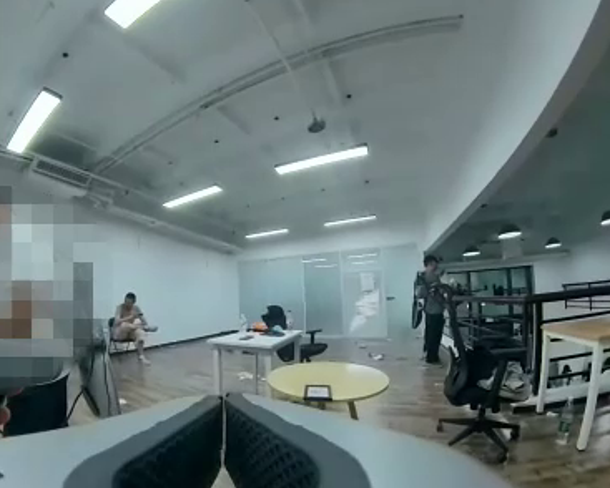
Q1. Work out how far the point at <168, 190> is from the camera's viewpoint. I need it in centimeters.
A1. 505.7 cm.

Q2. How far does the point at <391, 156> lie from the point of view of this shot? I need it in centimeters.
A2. 506.1 cm.

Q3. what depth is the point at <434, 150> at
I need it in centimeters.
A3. 427.7 cm.

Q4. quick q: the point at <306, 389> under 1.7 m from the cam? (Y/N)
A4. Y.

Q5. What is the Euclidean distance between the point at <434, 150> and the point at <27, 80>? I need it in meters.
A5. 5.730 m.

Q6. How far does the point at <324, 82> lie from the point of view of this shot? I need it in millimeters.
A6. 3048 mm.

